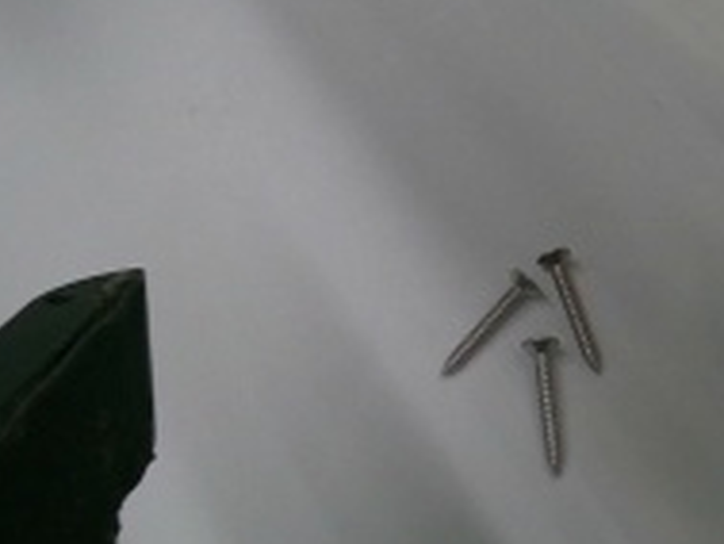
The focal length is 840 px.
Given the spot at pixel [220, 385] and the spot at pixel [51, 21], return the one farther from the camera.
spot at pixel [51, 21]

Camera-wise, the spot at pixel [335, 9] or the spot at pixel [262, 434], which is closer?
spot at pixel [262, 434]

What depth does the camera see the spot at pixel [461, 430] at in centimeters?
15.3

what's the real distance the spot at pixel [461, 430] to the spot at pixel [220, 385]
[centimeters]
4.7

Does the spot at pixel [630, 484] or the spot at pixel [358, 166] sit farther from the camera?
spot at pixel [358, 166]

